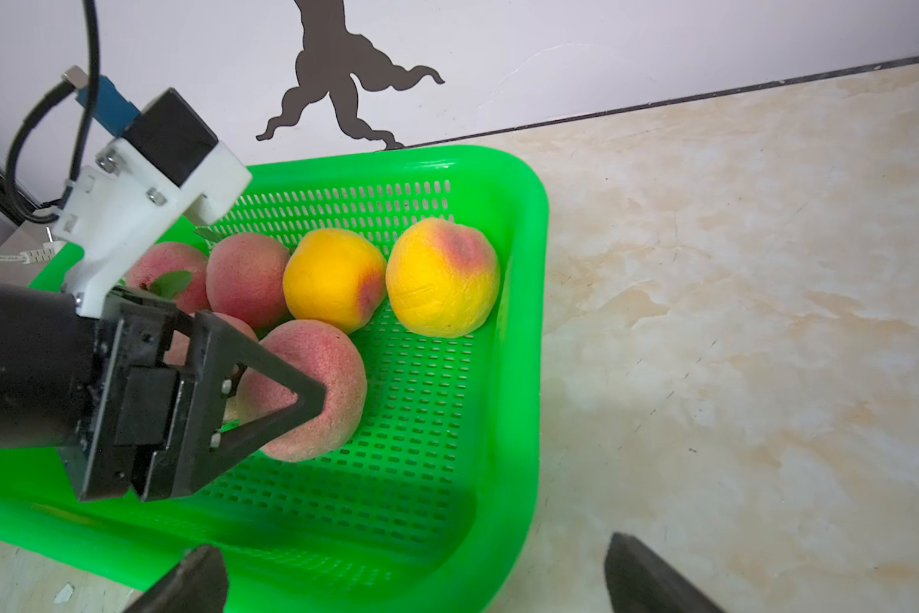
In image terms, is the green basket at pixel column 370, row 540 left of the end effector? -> yes
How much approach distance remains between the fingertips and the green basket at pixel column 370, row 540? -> 10.1 centimetres
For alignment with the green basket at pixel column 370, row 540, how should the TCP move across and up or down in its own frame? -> left 2.8 centimetres; down 12.1 centimetres
